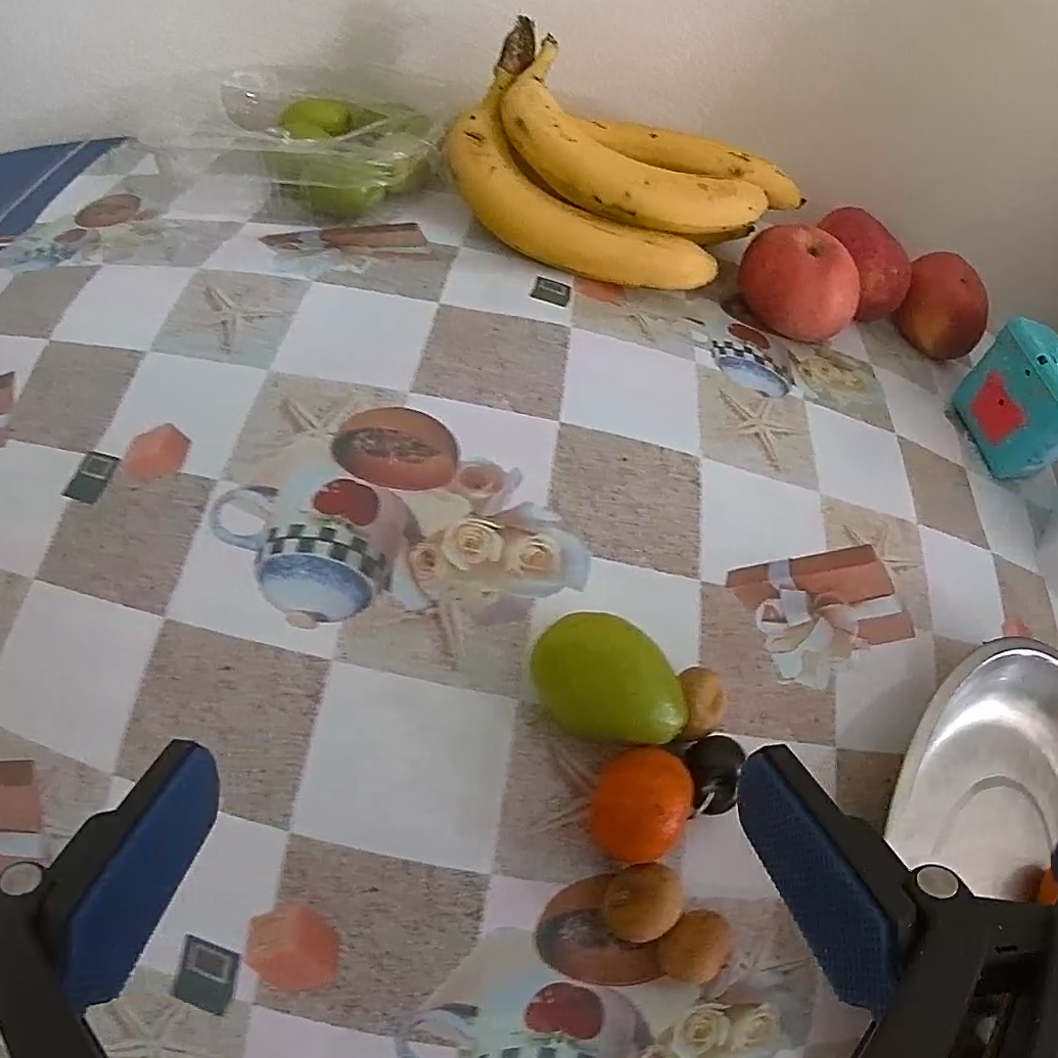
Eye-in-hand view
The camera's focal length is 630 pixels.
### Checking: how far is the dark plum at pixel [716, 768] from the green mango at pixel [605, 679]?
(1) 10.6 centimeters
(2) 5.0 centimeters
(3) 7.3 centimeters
2

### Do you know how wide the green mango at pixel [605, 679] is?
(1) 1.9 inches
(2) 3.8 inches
1

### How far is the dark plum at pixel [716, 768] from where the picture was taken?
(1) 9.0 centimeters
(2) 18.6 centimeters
2

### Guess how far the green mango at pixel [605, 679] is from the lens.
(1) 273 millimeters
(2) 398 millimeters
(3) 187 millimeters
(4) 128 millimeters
3

